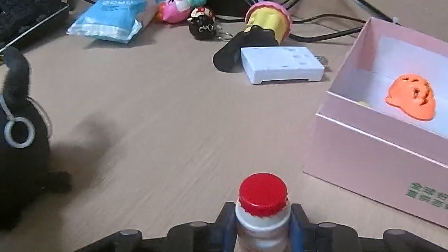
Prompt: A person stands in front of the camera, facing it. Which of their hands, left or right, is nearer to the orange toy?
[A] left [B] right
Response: A

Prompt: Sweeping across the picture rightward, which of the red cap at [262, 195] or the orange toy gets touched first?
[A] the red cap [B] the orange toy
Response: A

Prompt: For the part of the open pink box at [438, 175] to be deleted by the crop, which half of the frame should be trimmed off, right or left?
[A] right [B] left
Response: A

